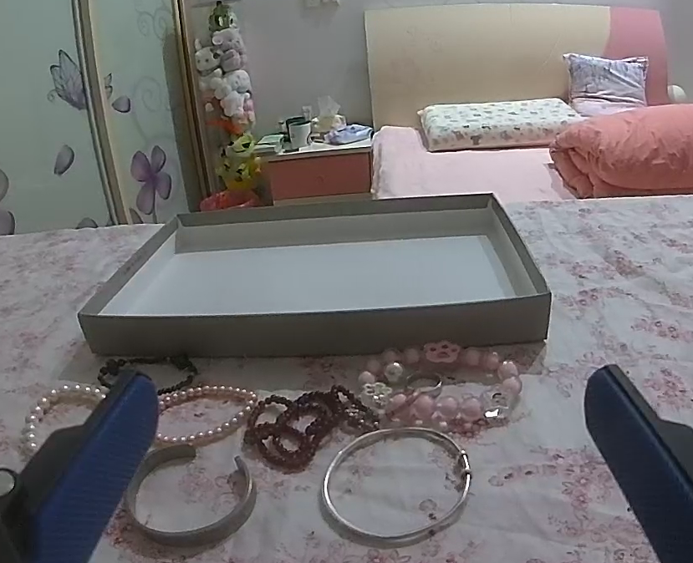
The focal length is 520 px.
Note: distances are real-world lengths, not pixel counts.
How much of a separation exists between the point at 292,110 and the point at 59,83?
1.209 m

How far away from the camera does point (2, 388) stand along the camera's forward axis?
0.314m

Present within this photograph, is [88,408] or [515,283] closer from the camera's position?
[88,408]

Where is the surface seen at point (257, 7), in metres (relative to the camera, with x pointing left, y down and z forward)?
(0.434, -1.263, 2.130)

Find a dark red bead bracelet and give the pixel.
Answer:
[306,425]

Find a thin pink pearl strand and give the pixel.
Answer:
[208,413]

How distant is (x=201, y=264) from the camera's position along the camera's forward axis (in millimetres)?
479

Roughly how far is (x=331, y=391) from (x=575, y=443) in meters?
0.136

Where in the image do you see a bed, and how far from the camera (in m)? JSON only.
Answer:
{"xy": [460, 171], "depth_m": 1.653}

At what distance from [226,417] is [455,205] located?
30.5cm

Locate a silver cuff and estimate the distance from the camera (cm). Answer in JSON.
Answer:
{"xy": [191, 502], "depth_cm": 22.8}

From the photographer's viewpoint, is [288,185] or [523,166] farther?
[288,185]

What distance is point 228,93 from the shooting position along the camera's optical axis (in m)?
2.124

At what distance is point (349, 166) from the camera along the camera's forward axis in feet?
6.896

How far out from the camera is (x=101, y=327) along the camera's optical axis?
1.103 feet

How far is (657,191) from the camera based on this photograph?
1.143 m

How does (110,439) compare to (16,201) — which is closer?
(110,439)

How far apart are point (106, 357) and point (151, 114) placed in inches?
73.64

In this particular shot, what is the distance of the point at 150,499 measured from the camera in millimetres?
230

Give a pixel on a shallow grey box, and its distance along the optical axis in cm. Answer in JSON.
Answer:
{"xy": [310, 330], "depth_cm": 31.8}

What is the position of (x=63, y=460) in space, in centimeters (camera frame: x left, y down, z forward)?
(4.8, 3.1, 7.4)

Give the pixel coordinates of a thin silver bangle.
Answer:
(396,484)

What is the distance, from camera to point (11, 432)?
27.2 cm
